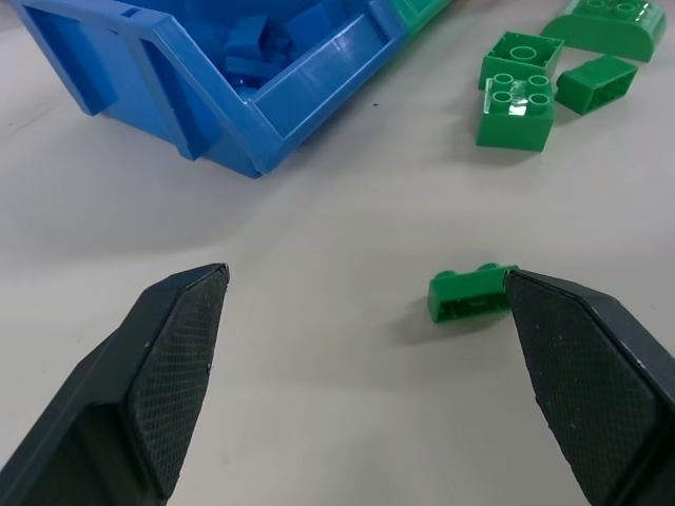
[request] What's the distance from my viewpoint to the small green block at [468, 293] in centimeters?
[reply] 13.9 cm
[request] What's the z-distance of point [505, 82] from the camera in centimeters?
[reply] 19.9 cm
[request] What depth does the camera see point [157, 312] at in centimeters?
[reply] 7.0 cm
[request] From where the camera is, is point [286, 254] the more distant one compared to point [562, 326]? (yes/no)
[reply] yes
